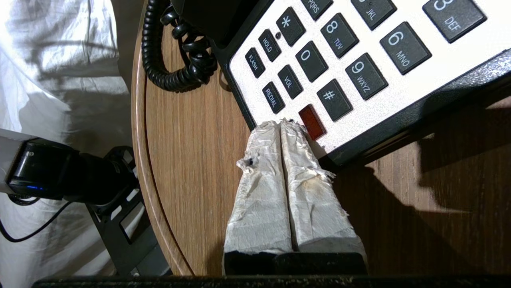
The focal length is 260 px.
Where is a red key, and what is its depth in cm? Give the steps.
Pixel: (312, 121)
Edge pixels: (304, 108), (320, 136)
Apparent size = √((320 − 304)² + (136 − 108)²) = 32 px
Actual size ≈ 1.5 cm
Distance = focal length × actual size ÷ apparent size = 260 × 1.5 ÷ 32 = 12.2 cm
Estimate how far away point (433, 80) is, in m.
0.085
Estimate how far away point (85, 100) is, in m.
0.462
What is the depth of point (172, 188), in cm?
24.2
